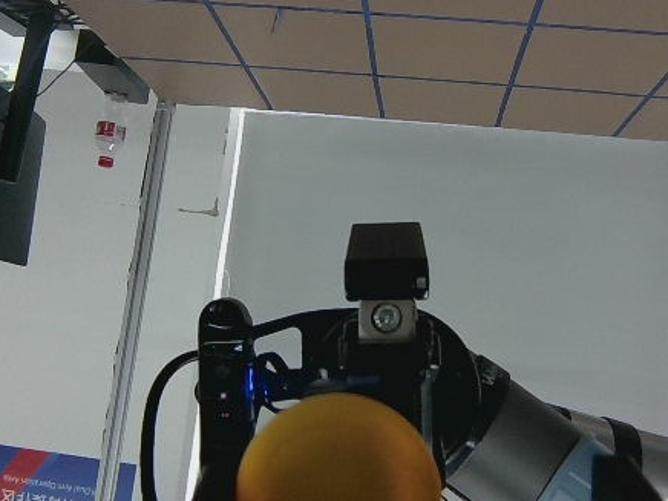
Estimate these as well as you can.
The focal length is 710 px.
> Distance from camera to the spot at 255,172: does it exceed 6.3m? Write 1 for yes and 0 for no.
0
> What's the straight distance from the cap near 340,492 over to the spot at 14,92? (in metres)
Roughly 1.30m.
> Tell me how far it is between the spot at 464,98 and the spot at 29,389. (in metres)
2.02m
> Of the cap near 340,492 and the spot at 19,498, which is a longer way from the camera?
I think the spot at 19,498.
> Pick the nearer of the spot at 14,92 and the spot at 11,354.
The spot at 14,92, I think.
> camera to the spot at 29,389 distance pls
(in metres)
Approximately 2.62m.
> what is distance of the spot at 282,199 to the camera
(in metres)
2.63m or so.
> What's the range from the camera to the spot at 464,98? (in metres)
The depth is 1.32m.
